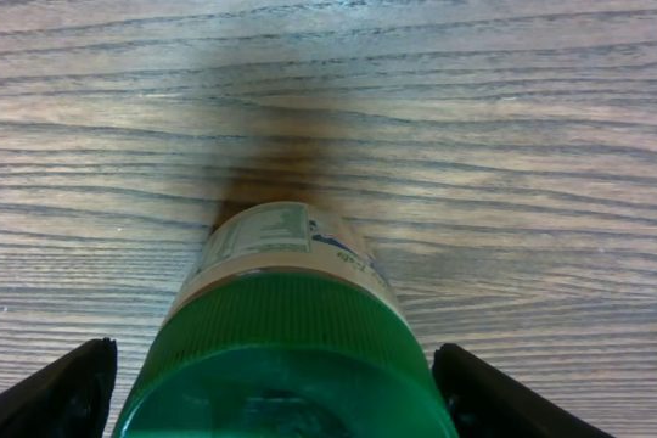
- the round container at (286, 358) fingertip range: 1.1in
